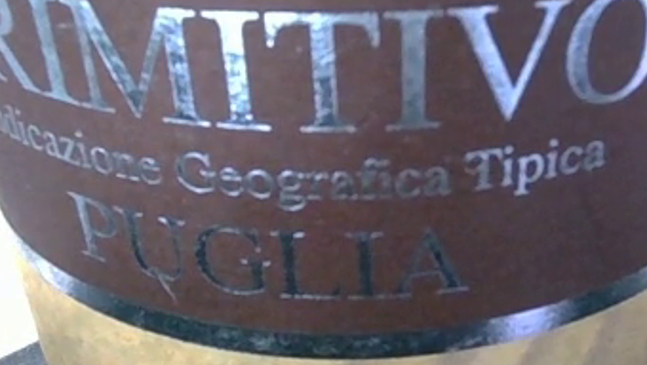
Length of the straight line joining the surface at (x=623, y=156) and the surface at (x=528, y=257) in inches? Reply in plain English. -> It's about 0.4 inches.
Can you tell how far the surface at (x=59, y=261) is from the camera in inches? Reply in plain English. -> Looks like 2.6 inches.
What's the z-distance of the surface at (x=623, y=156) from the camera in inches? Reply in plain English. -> Close to 2.2 inches.
